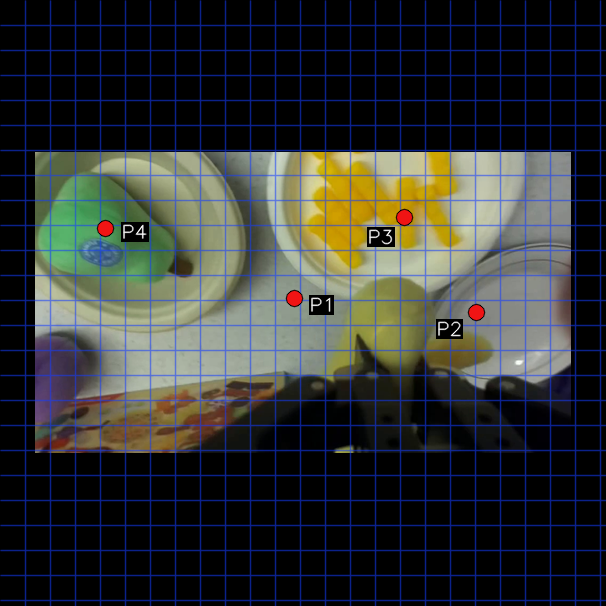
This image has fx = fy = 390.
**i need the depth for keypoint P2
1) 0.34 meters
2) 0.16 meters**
1

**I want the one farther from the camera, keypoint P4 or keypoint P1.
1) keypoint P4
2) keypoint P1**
2

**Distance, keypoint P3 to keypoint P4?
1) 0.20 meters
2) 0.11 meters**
1

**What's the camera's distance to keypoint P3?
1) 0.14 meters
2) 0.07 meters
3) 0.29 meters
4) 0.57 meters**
3

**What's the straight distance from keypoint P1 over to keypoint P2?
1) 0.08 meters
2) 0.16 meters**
2

